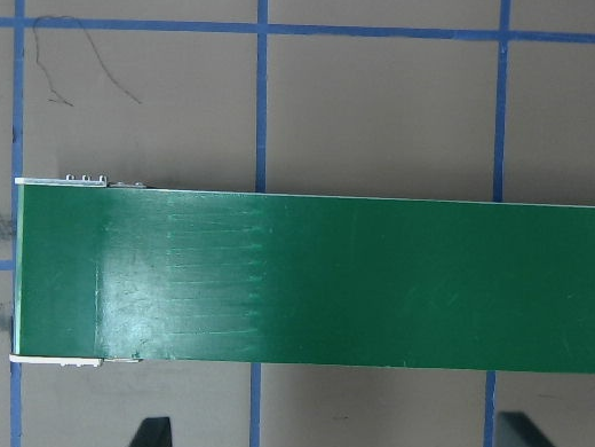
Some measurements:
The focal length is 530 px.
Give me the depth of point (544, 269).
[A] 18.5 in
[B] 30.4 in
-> A
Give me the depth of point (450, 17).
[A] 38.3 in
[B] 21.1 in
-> B
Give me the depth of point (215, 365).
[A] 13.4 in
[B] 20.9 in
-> B
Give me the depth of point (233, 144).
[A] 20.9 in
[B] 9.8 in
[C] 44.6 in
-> A
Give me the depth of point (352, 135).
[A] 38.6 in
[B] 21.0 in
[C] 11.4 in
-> B
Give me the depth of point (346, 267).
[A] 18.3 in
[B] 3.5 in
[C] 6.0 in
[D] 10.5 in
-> A
